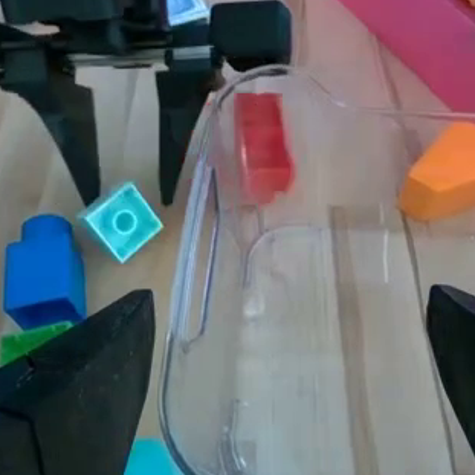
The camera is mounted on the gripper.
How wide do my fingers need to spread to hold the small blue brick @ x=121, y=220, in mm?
33 millimeters, roughly.

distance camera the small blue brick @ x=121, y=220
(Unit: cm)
The depth is 26.9 centimeters.

